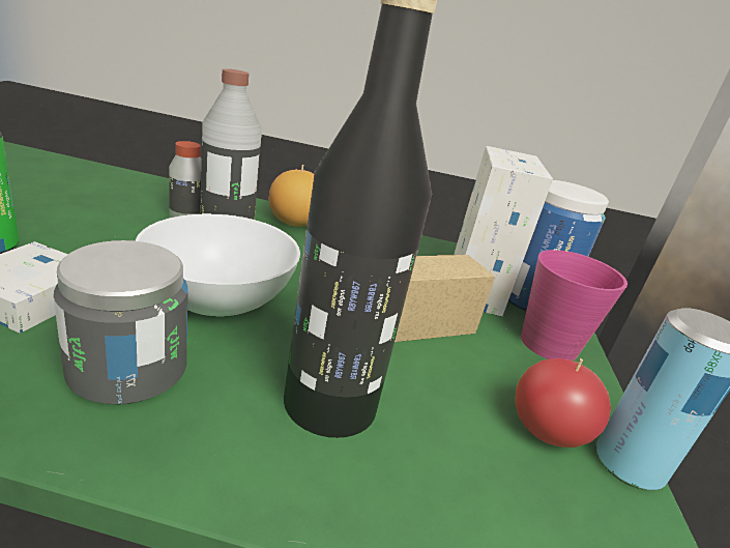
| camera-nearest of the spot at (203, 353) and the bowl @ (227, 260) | the spot at (203, 353) |
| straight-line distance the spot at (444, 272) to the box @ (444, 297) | 2.4 cm |
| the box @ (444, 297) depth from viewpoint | 49.2 cm |
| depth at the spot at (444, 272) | 49.0 cm |
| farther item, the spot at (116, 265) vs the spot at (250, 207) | the spot at (250, 207) |
